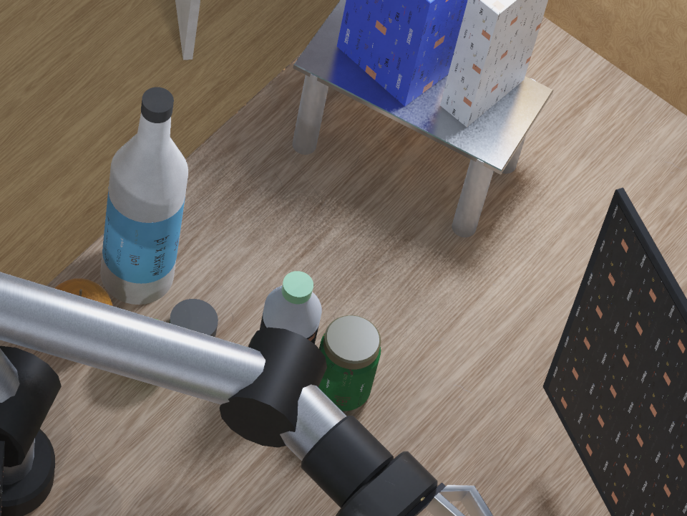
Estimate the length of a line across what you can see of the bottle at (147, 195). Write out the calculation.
Actual size ≈ 7.5 cm
Opposite edges: (108, 190), (184, 200)
Size in pixels = √((184 - 108)² + (200 - 190)²) = 77 px
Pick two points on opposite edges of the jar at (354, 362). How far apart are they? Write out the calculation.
Actual size ≈ 5.1 cm
Opposite edges: (326, 362), (377, 363)
Size in pixels = √((377 - 326)² + (363 - 362)²) = 51 px
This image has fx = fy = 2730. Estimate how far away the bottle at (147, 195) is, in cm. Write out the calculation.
Distance = focal length · actual size / size in pixels = 2730 · 7.5 / 77 = 265.9 cm
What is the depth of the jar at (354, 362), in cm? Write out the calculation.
Distance = focal length · actual size / size in pixels = 2730 · 5.1 / 51 = 273.0 cm
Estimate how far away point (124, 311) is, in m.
2.511
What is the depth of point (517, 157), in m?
2.932
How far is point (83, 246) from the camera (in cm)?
385.4
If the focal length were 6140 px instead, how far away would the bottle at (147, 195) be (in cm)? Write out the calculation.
Distance = focal length · actual size / size in pixels = 6140 · 7.5 / 77 = 598.1 cm
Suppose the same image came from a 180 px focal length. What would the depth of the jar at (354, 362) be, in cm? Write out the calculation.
Distance = focal length · actual size / size in pixels = 180 · 5.1 / 51 = 18.0 cm
